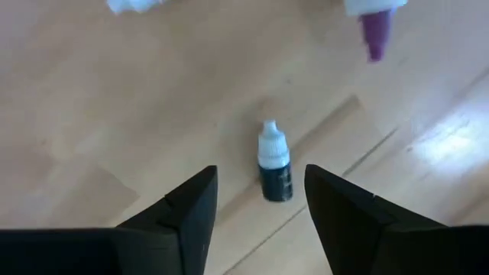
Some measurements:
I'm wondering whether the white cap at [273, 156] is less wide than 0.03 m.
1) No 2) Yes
2

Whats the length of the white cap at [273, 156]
0.027 m.

